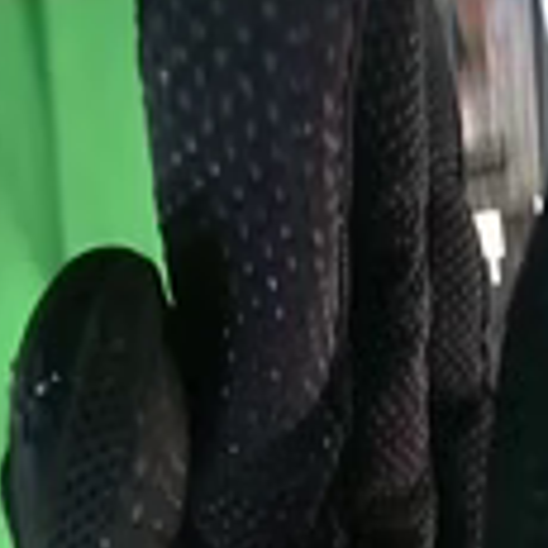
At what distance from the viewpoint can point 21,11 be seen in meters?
1.190

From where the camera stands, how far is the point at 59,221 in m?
1.220

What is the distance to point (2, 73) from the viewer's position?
1.160 meters

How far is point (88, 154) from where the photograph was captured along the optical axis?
121.6cm

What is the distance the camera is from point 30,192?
1185 millimetres

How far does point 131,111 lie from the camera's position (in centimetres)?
125.2

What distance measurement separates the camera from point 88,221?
121.4cm

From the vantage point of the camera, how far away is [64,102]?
3.940 ft
